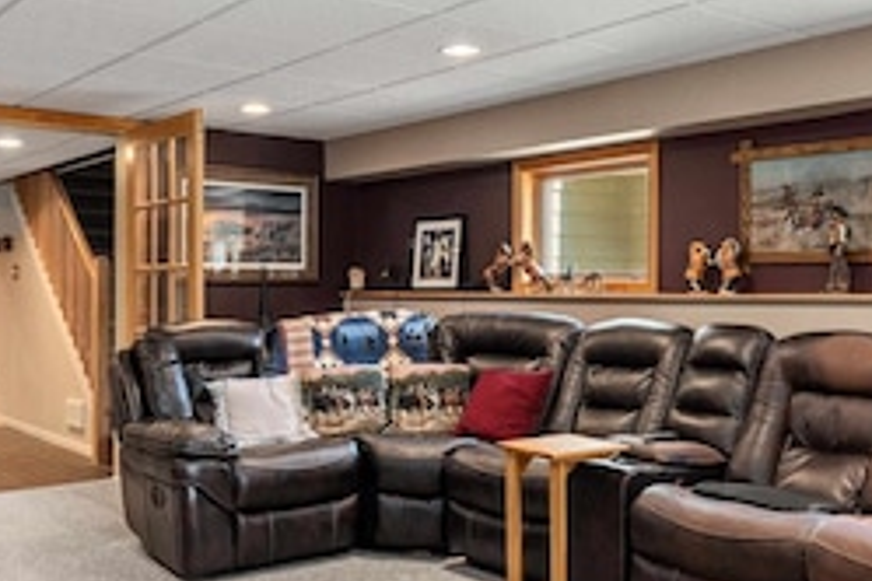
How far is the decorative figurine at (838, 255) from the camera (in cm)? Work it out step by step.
Edge pixels: (839, 207), (838, 293)
True size ≈ 38.0 cm
Size in pixels = √((839 − 838)² + (293 − 207)²) = 86 px
Focal length ≈ 1040 px
Depth = focal length × true size ÷ size in pixels = 1040 × 38.0 ÷ 86 = 459.5 cm
